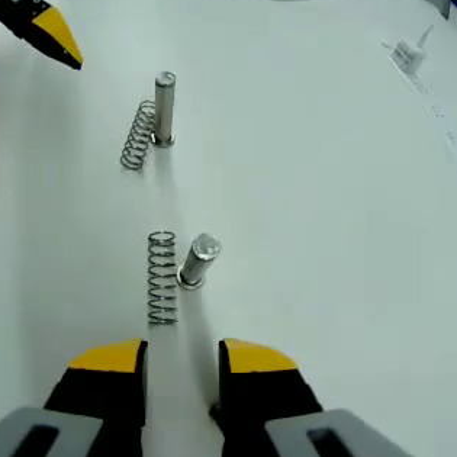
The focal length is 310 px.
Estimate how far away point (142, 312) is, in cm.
15.8
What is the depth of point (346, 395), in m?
0.141
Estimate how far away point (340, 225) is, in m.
0.194
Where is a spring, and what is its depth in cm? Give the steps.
Position in the image: (160, 244)
Edge pixels: (161, 231), (161, 324)
Span in pixels = 324 − 231 = 93 px
True span ≈ 5.4 cm
Depth = focal length × true span ÷ span in pixels = 310 × 5.4 ÷ 93 = 18.0 cm
